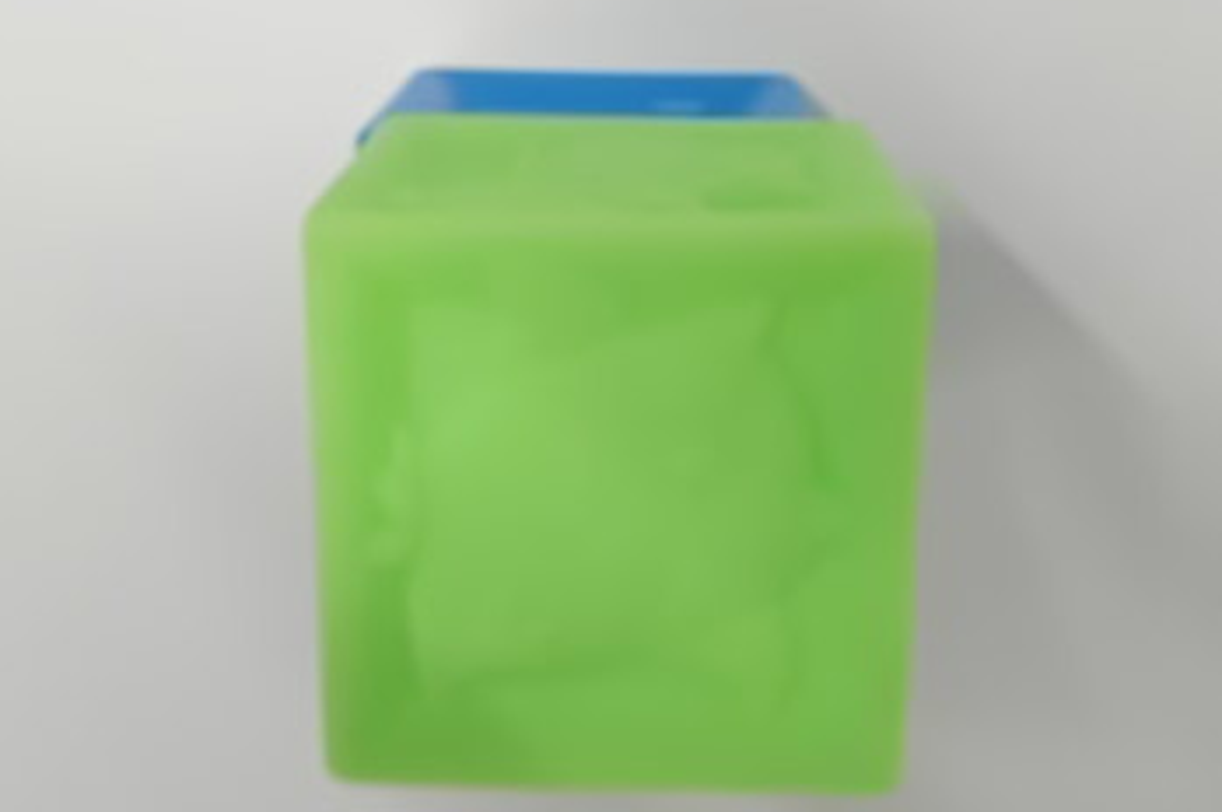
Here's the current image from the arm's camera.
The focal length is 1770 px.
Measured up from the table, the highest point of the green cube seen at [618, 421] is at 106 mm.
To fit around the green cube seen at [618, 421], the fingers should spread 53 mm.
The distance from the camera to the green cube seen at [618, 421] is 156 mm.
